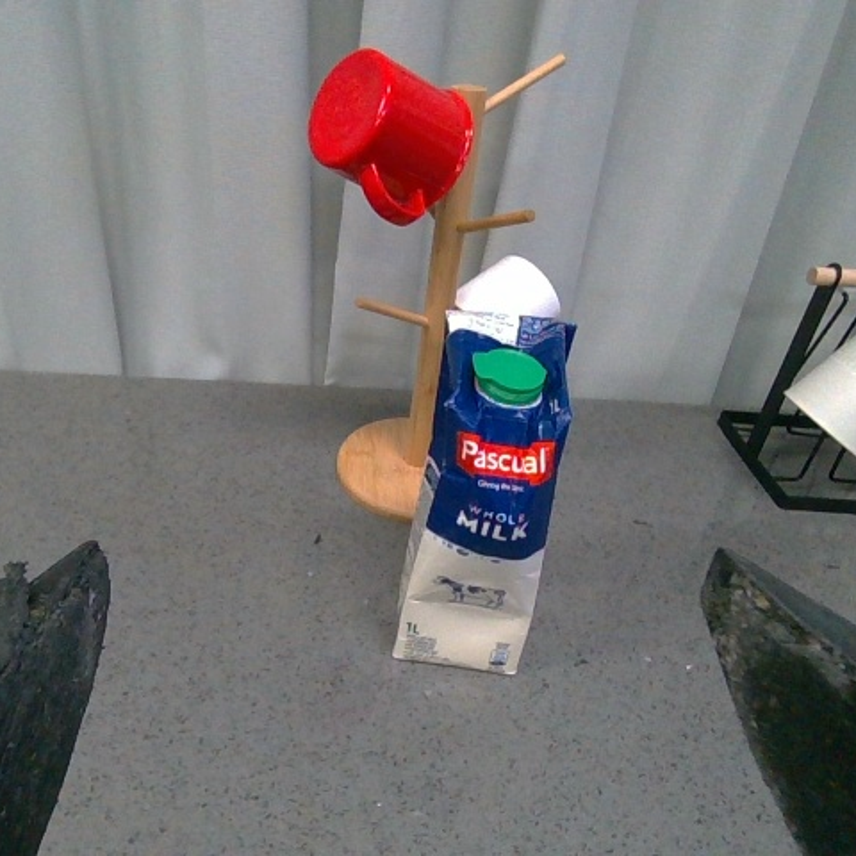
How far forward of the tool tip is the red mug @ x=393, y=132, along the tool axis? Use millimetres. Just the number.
327
